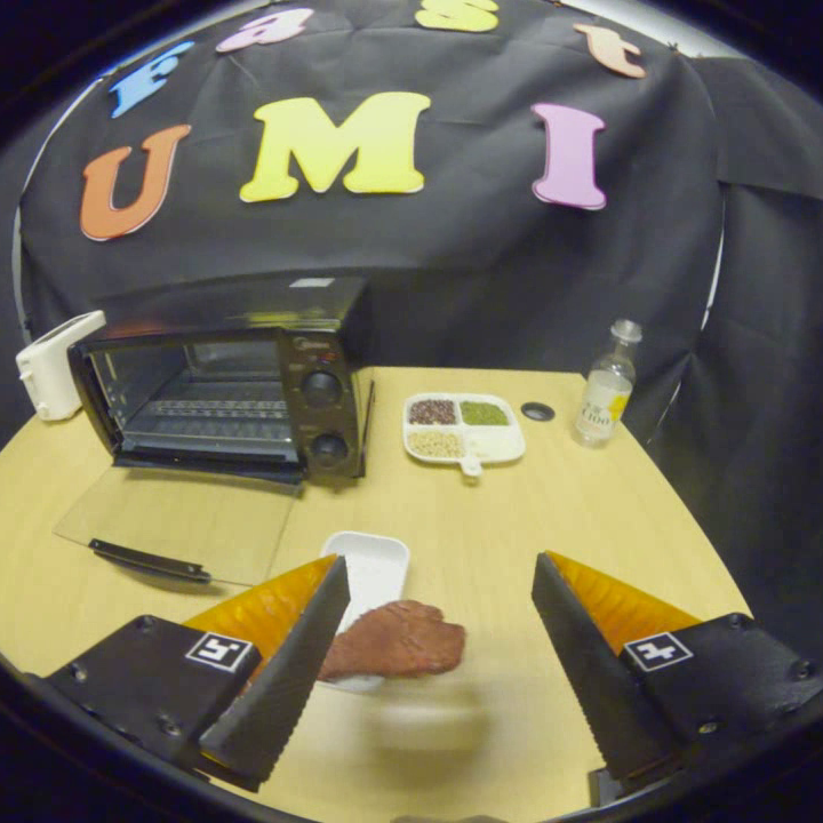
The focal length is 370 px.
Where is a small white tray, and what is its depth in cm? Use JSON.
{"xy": [494, 444], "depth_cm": 45.8}
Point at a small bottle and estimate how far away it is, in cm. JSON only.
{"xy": [610, 375], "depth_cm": 42.4}
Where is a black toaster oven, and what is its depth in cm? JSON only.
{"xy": [220, 386], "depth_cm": 47.5}
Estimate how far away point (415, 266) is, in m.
0.641
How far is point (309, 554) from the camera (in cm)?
30.3
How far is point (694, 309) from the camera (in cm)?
70.7
